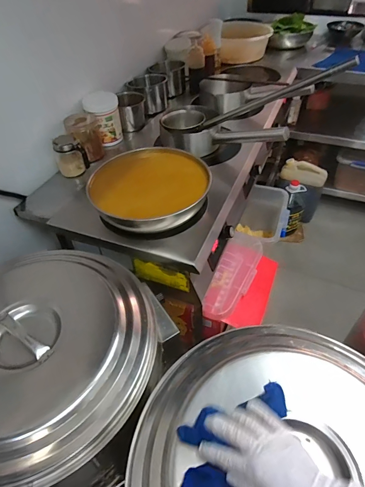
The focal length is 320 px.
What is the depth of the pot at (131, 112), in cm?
114.1
